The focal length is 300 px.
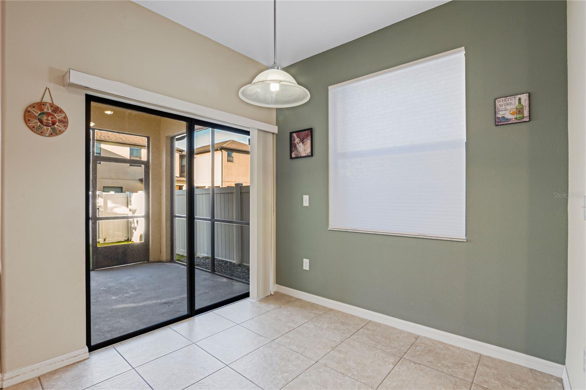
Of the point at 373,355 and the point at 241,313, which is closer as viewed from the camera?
the point at 373,355

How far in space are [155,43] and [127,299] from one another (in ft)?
7.09

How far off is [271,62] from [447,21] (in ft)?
5.98

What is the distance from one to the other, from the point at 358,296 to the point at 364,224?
27.7 inches

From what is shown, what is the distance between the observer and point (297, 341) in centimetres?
236

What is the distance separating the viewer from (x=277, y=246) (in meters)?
3.55

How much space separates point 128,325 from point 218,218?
1220mm

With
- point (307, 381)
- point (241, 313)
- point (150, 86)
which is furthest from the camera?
point (241, 313)

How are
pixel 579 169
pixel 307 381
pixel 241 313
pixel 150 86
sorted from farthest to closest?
pixel 241 313
pixel 150 86
pixel 307 381
pixel 579 169

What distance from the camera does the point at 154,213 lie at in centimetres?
258

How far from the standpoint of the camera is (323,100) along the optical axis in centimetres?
312

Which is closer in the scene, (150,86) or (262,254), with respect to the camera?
(150,86)

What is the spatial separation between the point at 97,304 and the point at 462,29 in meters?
3.54

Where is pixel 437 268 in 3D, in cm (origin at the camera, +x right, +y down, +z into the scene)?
(117, 60, 239)

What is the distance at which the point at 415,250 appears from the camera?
8.19 feet

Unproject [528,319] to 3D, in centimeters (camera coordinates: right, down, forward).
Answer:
(161, 85, 201)

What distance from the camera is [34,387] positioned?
69.9 inches

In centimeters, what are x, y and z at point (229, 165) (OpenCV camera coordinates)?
(-70, -32, 326)

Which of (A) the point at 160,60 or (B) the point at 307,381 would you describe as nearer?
(B) the point at 307,381

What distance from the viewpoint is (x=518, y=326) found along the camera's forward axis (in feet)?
6.71

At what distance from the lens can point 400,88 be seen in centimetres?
258

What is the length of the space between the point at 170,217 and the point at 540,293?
2.89 meters

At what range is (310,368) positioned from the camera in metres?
1.99
